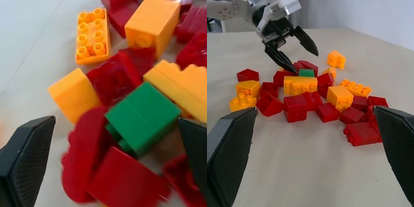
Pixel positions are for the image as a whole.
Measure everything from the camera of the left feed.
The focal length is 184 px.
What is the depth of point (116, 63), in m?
0.136
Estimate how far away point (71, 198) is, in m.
0.107
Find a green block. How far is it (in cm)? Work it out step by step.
Location: (143, 116)
Endpoints: (122, 137), (164, 95)
Size in the image = sqrt((164 - 122)^2 + (137 - 95)^2) = 59 px
Actual size: about 3.6 cm
Distance from the camera = focal length * actual size / size in the image = 184 * 3.6 / 59 = 11.2 cm
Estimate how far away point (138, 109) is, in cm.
11.0
